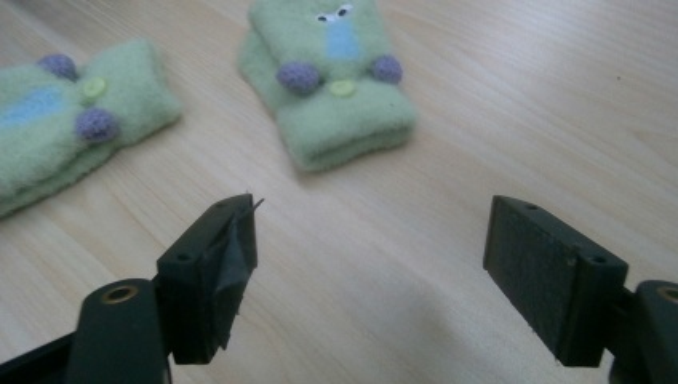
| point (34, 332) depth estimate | 0.130m |
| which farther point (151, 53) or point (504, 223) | Point (151, 53) |
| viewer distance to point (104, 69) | 0.174m |
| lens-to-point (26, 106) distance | 0.153m |
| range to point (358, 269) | 0.138m |
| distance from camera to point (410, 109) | 0.159m |
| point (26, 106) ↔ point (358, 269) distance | 0.162m |
